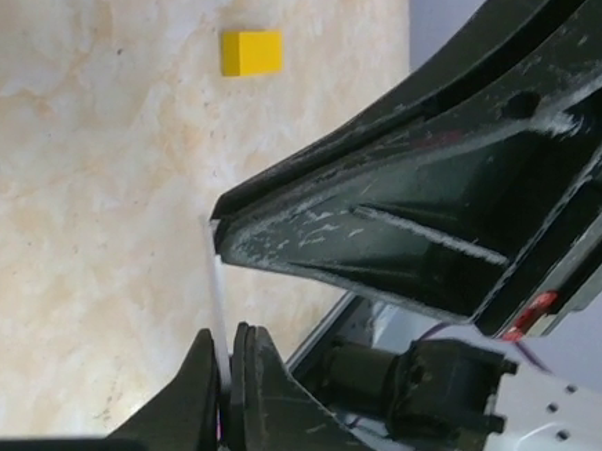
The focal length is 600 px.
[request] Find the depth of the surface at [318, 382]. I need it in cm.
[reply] 50.7 centimeters.
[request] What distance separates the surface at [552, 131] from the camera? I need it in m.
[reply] 0.156 meters.
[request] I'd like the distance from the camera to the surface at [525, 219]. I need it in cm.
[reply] 16.9 centimeters.
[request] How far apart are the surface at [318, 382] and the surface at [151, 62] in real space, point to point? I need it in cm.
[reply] 31.3 centimeters.
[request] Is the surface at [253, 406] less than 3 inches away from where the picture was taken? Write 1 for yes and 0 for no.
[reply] 0
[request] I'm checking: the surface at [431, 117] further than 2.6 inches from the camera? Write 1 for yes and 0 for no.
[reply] 1
